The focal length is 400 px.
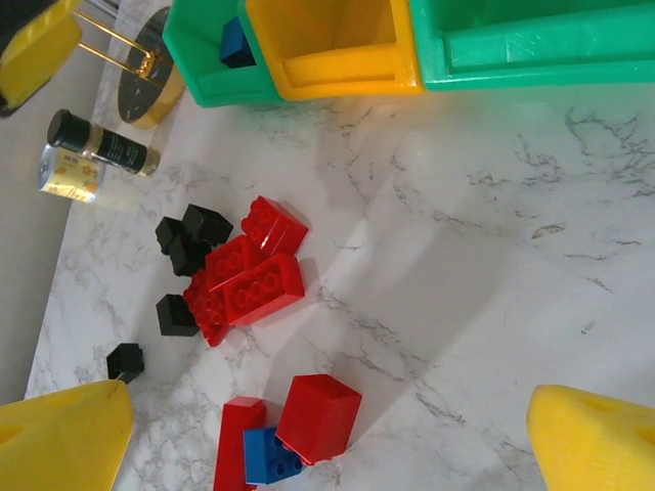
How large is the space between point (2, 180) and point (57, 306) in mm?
220

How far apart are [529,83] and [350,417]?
205mm

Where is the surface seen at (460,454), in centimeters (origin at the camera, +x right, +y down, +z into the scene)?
(6.8, 10.6, 20.5)

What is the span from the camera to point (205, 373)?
34.6cm

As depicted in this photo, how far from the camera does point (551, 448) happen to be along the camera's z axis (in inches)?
3.34

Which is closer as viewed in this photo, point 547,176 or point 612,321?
point 612,321

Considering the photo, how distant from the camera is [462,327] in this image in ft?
0.711

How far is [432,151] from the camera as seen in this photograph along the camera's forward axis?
0.249 meters

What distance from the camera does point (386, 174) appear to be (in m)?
0.268

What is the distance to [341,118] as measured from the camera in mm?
303

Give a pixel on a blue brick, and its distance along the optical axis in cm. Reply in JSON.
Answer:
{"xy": [267, 456], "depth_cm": 24.6}

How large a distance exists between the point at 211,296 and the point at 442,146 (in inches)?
8.29

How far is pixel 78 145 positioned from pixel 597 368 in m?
0.473

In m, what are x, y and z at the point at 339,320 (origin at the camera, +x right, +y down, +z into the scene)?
(0.008, 0.048, 0.268)

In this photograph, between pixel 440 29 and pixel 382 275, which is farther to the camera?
pixel 382 275

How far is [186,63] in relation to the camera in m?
0.357

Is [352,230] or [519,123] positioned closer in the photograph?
[519,123]

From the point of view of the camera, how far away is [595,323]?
180 millimetres
